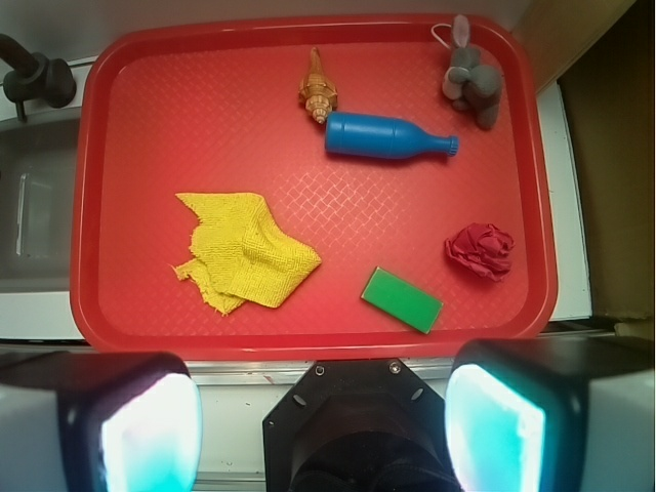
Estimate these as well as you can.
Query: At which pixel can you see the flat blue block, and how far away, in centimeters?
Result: I can't tell, because I don't see any flat blue block.
Query: What's the camera's distance to the blue bottle?
Result: 27.5 cm
Query: Find the distance between the tan shell-like toy and the camera.
Result: 28.4 cm
Query: If I drew a straight line from the green block @ 402,298 to the spot at 53,190, how long would it be?
Result: 34.2 cm
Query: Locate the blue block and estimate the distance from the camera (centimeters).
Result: I can't spot any blue block.
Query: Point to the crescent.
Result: The camera can't see the crescent from here.
Query: Is an orange-red tray visible? True or false?
Result: True
